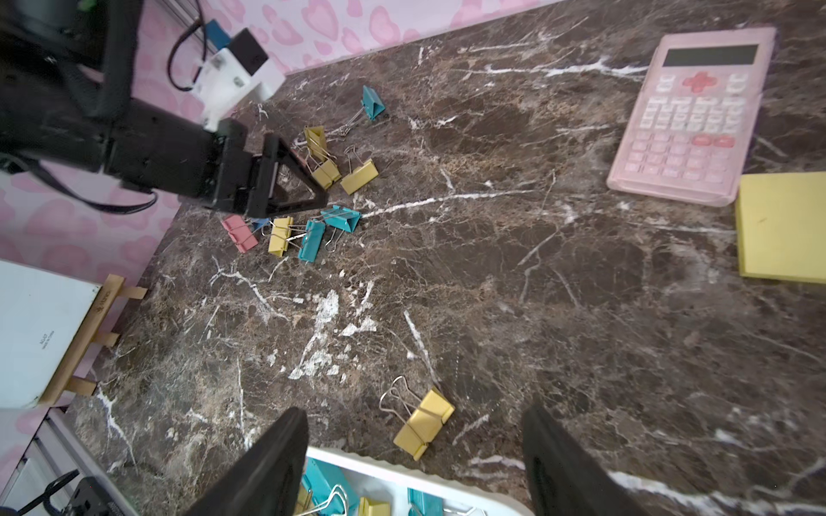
1. To push the yellow clip at x=282, y=224 off the nearer of the photo's left and right edges, which side of it do I poke, left or right?
A. left
B. right
B
2. If grasping right here misses the teal folded-metal binder clip at x=340, y=217, should the retry be further to the left or right in the camera view?
A. left
B. right
A
3. To set a sponge in the same half of the image as the yellow clip at x=282, y=224, should the robot put it in the left or right half?
A. right
B. left
B
4. From the camera's view, does the pink clip at x=239, y=231 add to the count of things on the gripper's left side?
A. yes
B. no
A
5. Sideways bump of the pink clip at x=239, y=231 with the gripper: trailing edge is right or left, camera view?
A. right
B. left
A
